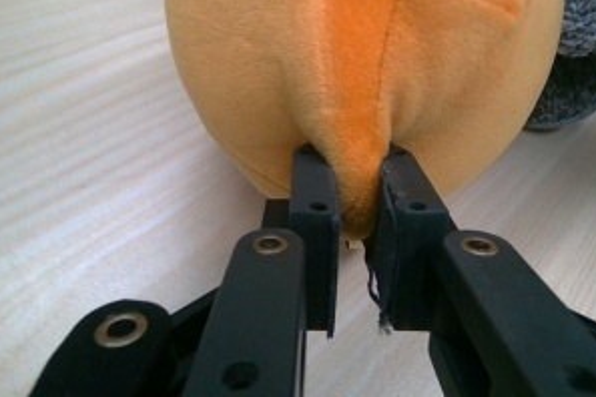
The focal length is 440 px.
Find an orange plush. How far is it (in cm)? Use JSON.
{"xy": [366, 27], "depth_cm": 8.0}
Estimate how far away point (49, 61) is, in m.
0.186
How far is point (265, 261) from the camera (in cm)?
6.6
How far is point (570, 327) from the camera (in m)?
0.052
